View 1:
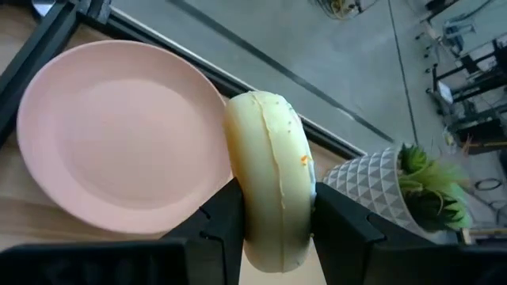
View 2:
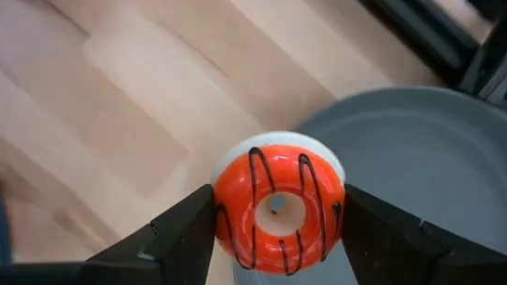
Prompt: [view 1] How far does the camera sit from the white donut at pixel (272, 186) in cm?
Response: around 8.6 centimeters

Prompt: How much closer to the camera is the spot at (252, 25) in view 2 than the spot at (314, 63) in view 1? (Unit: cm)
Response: 198.3 centimeters

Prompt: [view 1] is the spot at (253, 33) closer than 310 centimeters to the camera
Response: yes

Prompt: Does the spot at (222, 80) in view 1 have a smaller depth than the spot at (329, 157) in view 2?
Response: no

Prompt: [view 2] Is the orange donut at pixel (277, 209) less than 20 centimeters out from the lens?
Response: yes

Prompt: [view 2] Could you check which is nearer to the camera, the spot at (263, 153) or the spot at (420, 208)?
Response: the spot at (263, 153)

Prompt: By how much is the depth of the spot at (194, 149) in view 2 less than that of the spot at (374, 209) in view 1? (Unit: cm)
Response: 14.2 centimeters

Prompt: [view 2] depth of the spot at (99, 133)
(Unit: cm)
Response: around 19.6 centimeters

